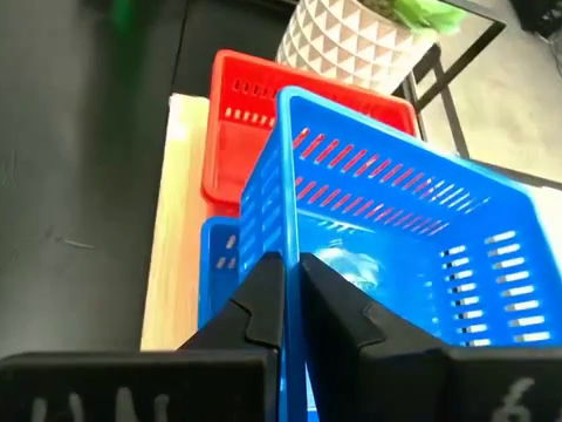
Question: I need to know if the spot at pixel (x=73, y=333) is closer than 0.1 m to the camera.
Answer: No.

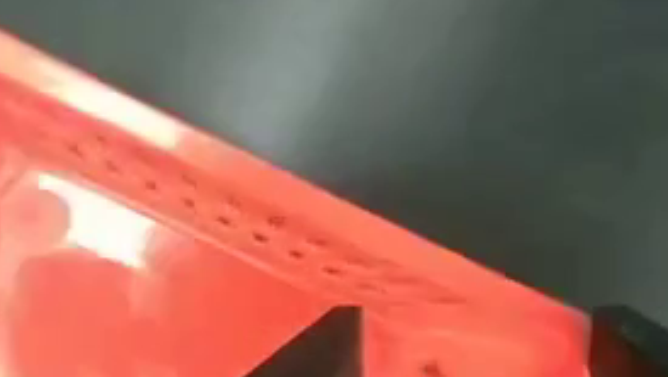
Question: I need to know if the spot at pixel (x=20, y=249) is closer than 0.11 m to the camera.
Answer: No.

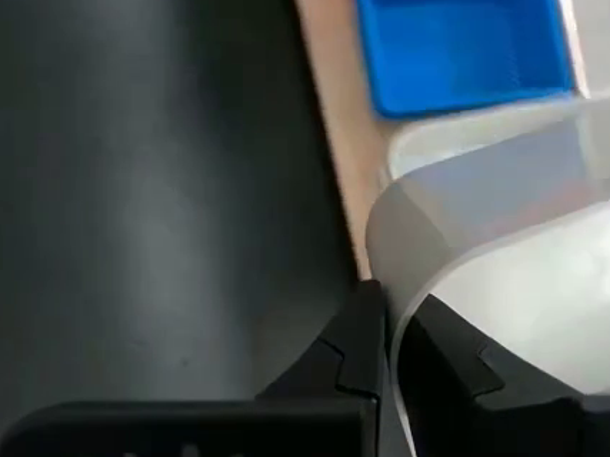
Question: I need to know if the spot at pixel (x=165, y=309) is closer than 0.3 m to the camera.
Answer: No.

